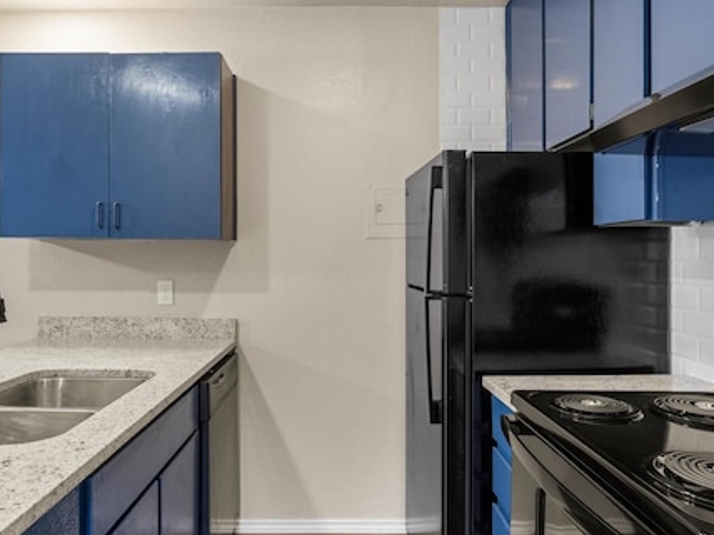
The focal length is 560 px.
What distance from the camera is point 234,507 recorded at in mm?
2573

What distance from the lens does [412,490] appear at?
244 cm

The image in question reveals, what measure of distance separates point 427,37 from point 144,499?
7.57 feet

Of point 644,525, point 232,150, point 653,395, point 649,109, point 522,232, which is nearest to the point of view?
point 644,525

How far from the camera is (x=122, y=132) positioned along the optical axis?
7.58 feet

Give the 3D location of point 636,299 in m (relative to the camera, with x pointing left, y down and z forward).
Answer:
(-0.93, 0.10, 1.92)

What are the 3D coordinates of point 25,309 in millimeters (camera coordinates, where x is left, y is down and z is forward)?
(1611, 202, 2668)

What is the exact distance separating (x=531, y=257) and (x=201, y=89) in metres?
1.49

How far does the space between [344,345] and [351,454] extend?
1.72 feet

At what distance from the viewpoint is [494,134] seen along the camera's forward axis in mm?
2736

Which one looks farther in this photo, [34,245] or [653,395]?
[34,245]

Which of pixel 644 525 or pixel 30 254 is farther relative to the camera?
pixel 30 254

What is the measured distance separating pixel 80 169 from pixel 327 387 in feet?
4.85

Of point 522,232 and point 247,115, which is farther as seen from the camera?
point 247,115

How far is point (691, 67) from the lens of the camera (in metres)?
1.35

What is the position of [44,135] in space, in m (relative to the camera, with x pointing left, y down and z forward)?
(1.31, -0.55, 2.29)

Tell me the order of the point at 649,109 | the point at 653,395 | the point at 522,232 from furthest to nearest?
1. the point at 522,232
2. the point at 653,395
3. the point at 649,109

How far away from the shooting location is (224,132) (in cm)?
244

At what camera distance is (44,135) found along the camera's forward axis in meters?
2.29

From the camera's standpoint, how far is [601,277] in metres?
1.90

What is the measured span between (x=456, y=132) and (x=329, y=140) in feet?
2.00

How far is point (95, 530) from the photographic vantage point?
113cm

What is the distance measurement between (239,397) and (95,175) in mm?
1209
